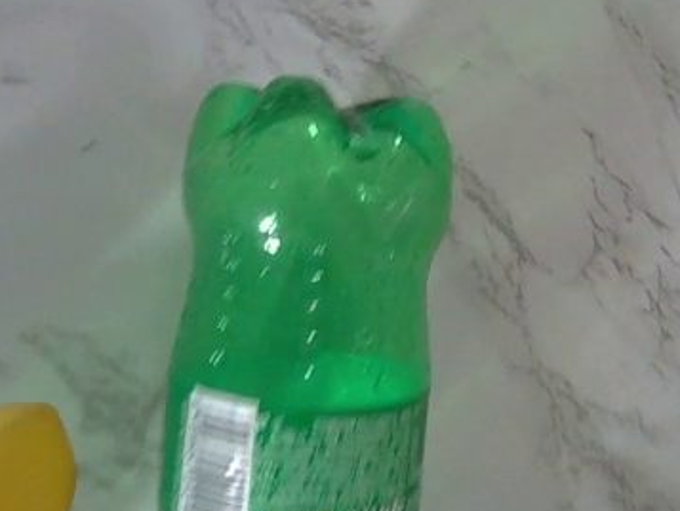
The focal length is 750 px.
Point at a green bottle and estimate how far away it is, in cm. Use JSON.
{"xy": [309, 393], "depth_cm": 15.0}
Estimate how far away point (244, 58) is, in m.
0.22
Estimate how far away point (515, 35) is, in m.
0.26
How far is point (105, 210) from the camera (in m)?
0.20
